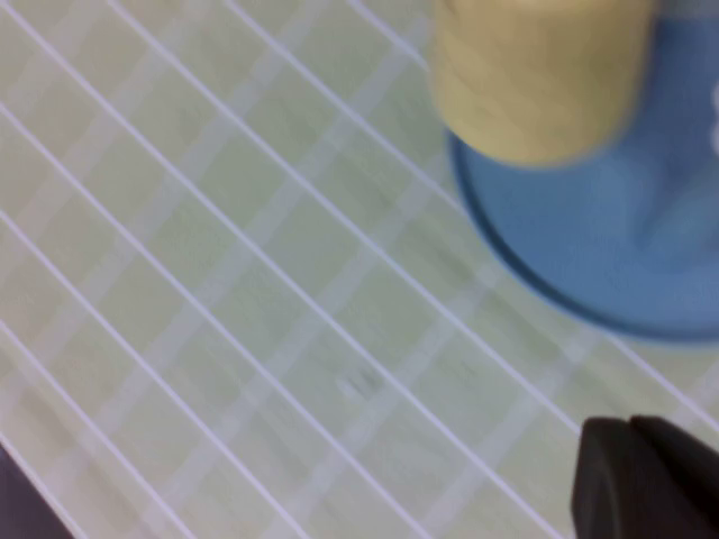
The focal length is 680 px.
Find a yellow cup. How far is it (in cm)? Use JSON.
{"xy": [537, 78], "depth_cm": 21.5}
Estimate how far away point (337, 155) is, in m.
0.34
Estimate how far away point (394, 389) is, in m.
0.32
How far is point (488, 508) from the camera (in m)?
0.30
